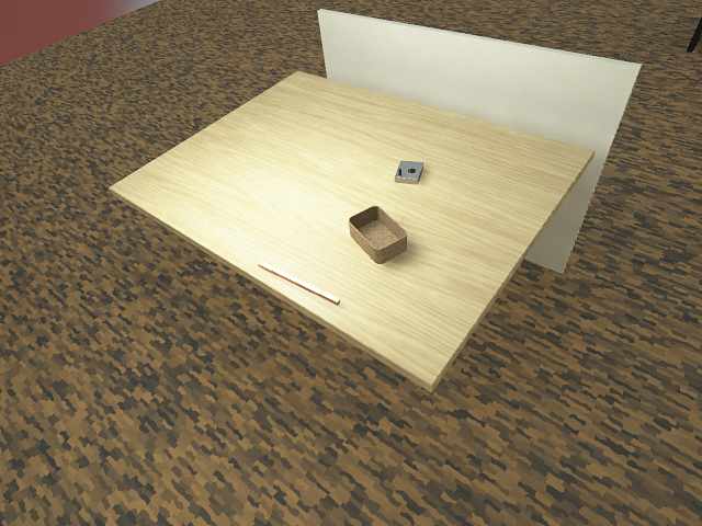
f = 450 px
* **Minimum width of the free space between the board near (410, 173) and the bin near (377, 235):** 0.16 m
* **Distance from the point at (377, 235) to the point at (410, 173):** 0.23 m
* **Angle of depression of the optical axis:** 47 deg
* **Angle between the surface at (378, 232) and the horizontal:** 0 deg
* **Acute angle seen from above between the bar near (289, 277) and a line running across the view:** 34 deg
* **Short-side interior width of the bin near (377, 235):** 0.08 m
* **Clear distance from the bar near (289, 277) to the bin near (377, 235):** 0.13 m
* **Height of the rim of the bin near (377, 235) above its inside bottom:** 0.05 m
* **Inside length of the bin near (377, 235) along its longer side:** 0.13 m
